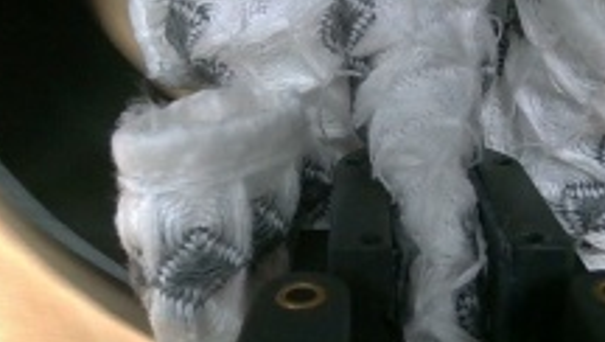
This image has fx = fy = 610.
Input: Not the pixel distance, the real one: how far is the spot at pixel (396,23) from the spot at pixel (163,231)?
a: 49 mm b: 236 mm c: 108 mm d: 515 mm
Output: a: 49 mm
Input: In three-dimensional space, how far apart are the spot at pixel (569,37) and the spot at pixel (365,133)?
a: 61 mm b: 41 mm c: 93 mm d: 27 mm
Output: b: 41 mm
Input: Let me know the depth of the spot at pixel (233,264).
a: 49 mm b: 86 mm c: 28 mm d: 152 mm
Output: b: 86 mm
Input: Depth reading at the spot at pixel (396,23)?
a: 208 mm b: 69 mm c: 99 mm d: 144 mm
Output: c: 99 mm
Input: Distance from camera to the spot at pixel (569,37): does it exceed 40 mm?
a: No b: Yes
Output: b: Yes
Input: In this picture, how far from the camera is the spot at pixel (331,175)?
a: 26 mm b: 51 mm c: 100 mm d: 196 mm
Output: c: 100 mm
